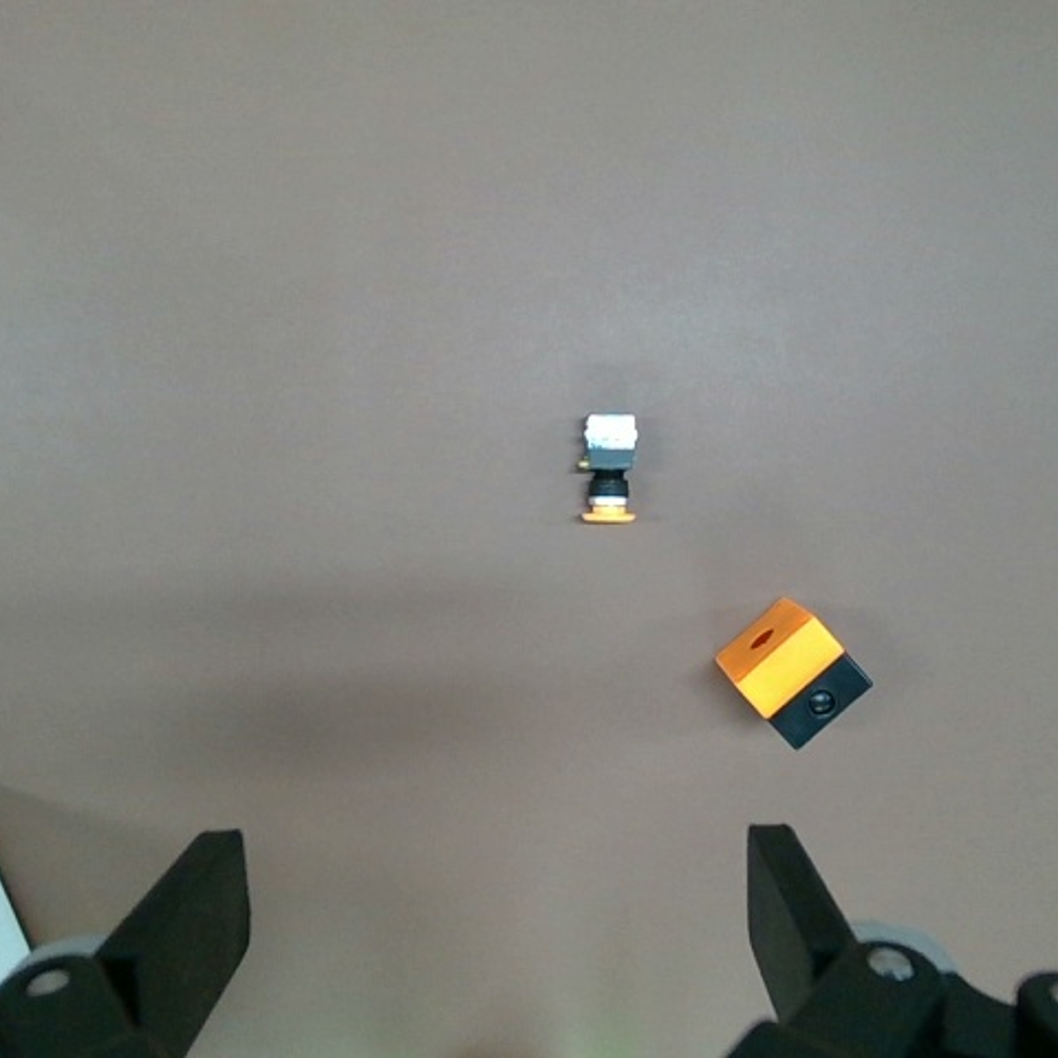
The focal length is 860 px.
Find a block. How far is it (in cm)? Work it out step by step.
Pixel: (785, 662)
Endpoints: (751, 623), (834, 718)
Apparent size = √((834 - 751)² + (718 - 623)²) = 126 px
True size ≈ 9.0 cm
Depth = focal length × true size / apparent size = 860 × 9.0 / 126 = 61.4 cm
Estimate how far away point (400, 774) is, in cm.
65.9
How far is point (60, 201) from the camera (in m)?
0.60
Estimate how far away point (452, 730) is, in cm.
65.5
